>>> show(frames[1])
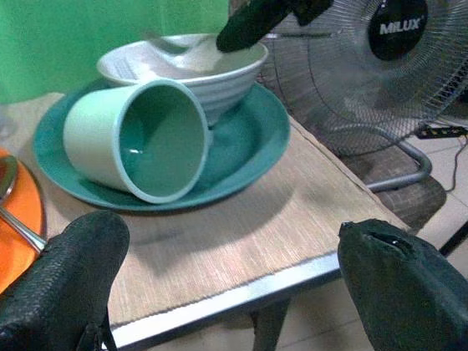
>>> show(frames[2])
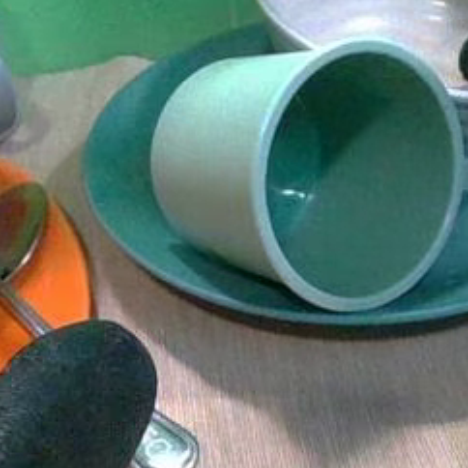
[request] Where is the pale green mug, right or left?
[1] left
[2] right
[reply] [2] right
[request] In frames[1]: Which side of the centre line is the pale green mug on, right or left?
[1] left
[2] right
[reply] [1] left
